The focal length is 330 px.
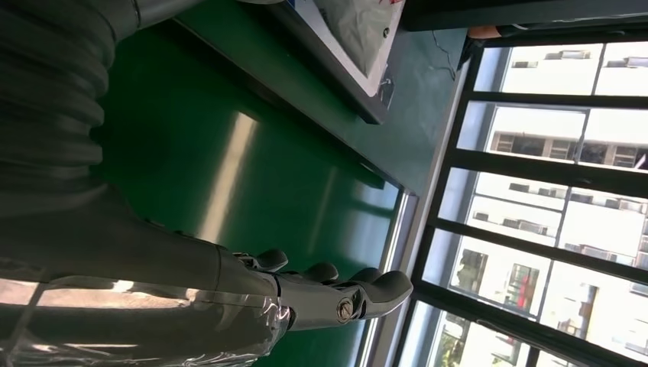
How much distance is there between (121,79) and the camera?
26.2 cm

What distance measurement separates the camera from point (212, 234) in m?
0.363

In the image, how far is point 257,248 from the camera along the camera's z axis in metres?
0.422

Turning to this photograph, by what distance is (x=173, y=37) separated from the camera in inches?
11.06

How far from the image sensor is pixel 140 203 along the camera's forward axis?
0.294 m
